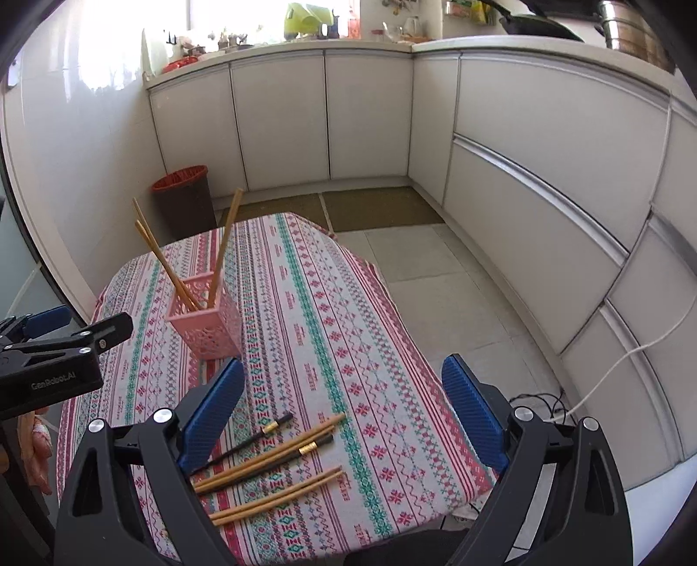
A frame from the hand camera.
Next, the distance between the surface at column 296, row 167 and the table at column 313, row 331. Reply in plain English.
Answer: The Euclidean distance from the surface at column 296, row 167 to the table at column 313, row 331 measures 40.2 in.
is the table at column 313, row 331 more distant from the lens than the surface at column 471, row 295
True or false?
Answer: False
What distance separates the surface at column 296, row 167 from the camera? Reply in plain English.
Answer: Along the camera's viewing axis, the surface at column 296, row 167 is 45.9 in out.
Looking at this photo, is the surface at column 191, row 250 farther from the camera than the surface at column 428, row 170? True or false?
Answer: False
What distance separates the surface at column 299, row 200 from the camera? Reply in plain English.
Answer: The camera sees the surface at column 299, row 200 at a depth of 49.3 in.
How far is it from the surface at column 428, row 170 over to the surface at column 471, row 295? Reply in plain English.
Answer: The distance separating the surface at column 428, row 170 and the surface at column 471, row 295 is roughly 24.1 in.
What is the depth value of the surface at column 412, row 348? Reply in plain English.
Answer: The camera sees the surface at column 412, row 348 at a depth of 14.4 in.
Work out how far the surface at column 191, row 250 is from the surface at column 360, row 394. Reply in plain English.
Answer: Measured in 3D, the distance from the surface at column 191, row 250 to the surface at column 360, row 394 is 18.6 in.
